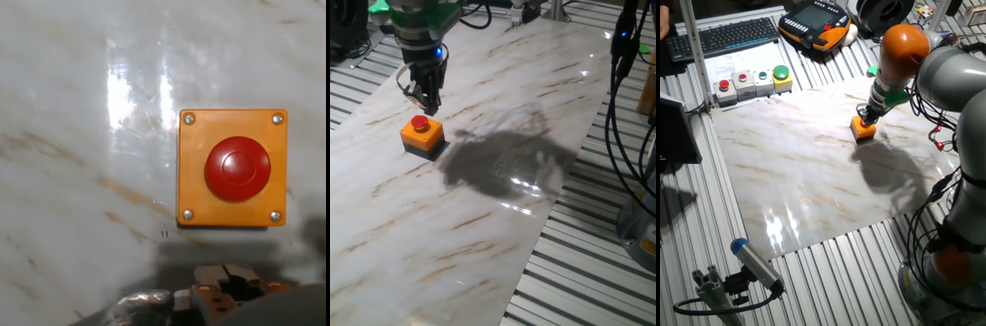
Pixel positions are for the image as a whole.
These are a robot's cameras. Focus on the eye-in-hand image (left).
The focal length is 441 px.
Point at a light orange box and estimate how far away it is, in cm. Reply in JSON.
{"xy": [233, 167], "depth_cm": 27.9}
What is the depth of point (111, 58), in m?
0.363
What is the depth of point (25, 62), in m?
0.366
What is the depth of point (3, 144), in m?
0.367
